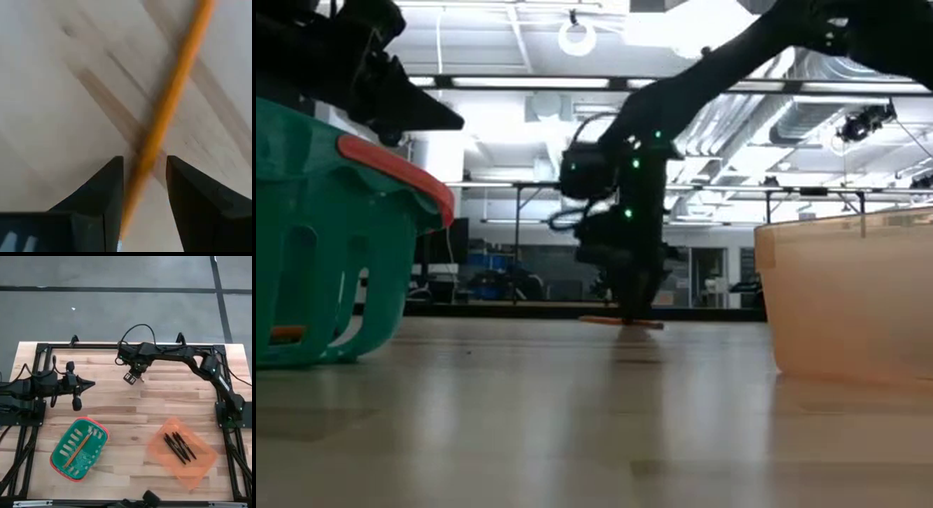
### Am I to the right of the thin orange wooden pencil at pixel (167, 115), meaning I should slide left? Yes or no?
no

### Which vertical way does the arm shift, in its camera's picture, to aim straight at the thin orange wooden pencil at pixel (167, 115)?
up

